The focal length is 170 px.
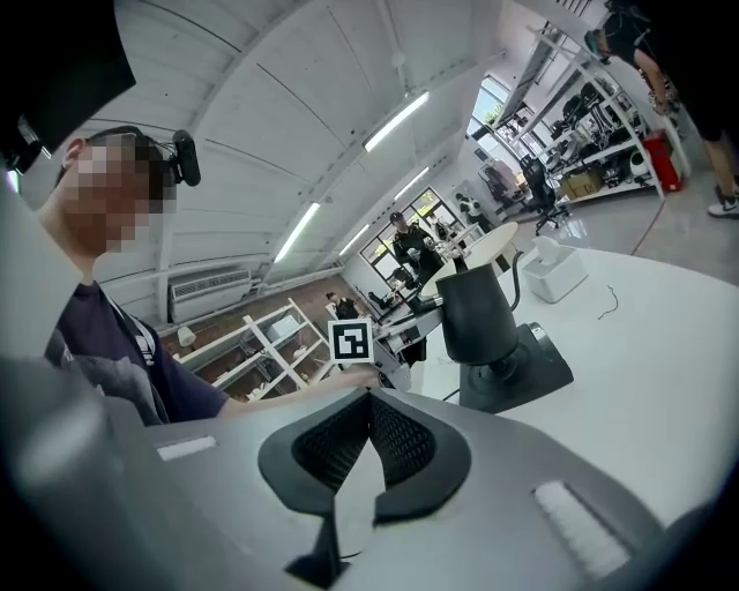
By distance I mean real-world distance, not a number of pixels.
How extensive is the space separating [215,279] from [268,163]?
1718 mm

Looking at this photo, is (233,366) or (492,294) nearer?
(492,294)

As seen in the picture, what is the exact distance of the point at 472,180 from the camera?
430.3 cm

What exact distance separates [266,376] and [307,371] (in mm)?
836

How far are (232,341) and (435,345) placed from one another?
2.68 metres

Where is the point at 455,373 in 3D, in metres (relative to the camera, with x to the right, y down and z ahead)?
(0.215, 0.182, 0.393)

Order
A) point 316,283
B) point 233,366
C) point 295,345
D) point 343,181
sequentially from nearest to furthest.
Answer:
point 233,366
point 343,181
point 295,345
point 316,283

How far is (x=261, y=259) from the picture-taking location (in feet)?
8.99

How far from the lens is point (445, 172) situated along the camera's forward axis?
4.55 meters

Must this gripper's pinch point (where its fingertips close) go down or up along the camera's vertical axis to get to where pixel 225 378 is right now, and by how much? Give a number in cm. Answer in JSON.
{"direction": "down", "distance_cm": 83.9}

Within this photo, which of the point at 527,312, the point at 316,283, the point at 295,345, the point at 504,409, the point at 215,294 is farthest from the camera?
the point at 316,283

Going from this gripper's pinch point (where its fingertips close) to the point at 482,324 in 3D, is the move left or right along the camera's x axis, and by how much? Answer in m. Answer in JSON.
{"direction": "right", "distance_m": 0.176}

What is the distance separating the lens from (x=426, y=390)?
417mm

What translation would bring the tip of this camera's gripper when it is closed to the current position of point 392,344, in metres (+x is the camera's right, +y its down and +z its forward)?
(0.041, 0.014, 0.154)

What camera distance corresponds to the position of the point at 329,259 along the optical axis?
4.85 meters

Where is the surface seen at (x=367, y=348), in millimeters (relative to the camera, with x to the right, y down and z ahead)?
(-3, 67, 241)

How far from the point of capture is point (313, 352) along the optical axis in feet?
11.26

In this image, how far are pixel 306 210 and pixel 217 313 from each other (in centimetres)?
222.0

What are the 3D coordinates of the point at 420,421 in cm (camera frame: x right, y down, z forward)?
(2.5, 5.8, 7.2)

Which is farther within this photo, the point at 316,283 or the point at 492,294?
the point at 316,283

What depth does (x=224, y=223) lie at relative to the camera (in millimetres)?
1692

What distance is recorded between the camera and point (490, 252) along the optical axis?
101.1cm

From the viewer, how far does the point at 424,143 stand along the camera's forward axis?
3.09 metres

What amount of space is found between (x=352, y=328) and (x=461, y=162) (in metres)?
6.58

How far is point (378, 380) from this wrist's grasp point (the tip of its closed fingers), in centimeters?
17.9

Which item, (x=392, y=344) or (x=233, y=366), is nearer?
(x=392, y=344)

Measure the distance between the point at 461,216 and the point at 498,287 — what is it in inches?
236.28
